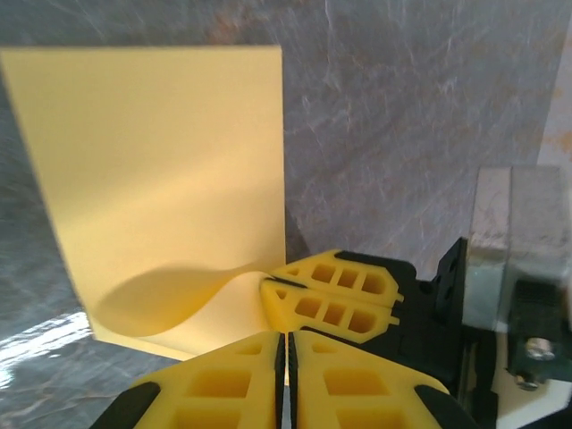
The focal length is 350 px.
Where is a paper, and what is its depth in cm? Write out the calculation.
Pixel: (154, 143)
Edge pixels: (140, 48), (145, 350)
Size in pixels = √((145 - 140)² + (350 - 48)²) = 302 px
Actual size ≈ 11.2 cm
Distance = focal length · actual size / size in pixels = 350 · 11.2 / 302 = 13.0 cm
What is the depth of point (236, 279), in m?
0.162
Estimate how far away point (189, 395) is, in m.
0.060
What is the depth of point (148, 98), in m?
0.119
